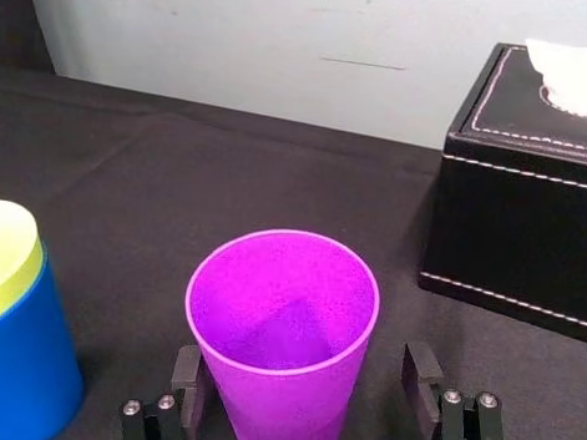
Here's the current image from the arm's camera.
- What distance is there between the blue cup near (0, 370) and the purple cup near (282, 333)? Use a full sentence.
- The blue cup near (0, 370) and the purple cup near (282, 333) are 10.8 centimeters apart.
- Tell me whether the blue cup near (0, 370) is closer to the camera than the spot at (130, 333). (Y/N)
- Y
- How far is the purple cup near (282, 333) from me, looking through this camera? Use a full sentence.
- The z-distance from the camera to the purple cup near (282, 333) is 21.5 centimeters.
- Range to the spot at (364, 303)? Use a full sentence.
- The spot at (364, 303) appears at a camera distance of 17.2 centimeters.
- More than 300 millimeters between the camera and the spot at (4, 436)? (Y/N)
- N
